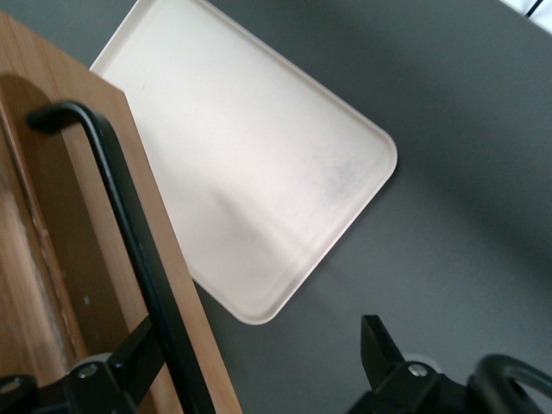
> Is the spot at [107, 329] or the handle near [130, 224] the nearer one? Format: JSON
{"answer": "handle near [130, 224]"}
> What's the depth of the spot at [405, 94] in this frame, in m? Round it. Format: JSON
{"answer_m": 0.37}
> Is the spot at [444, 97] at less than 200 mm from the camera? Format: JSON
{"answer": false}
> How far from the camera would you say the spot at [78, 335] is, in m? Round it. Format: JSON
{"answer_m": 0.14}
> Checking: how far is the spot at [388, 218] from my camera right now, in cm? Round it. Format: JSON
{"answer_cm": 37}
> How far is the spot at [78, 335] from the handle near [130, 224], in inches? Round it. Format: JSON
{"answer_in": 2}
